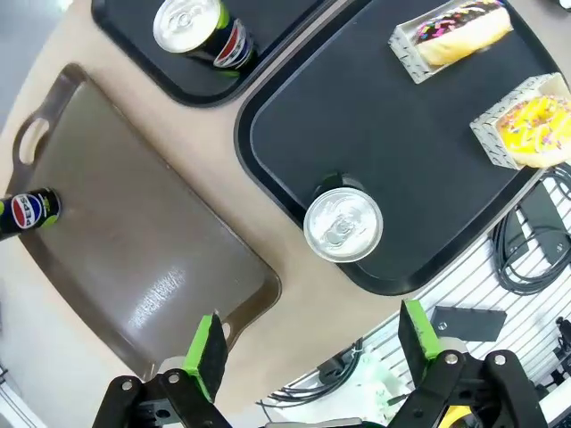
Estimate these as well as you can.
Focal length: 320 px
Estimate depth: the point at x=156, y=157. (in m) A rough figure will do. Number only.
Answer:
0.33
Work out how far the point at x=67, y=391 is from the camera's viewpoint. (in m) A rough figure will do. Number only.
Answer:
0.51
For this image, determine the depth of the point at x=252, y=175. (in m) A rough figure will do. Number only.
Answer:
0.32
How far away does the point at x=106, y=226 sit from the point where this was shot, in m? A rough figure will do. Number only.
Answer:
0.37
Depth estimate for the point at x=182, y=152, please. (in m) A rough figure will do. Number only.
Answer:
0.33
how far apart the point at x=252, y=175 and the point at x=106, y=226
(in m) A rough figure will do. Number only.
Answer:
0.21
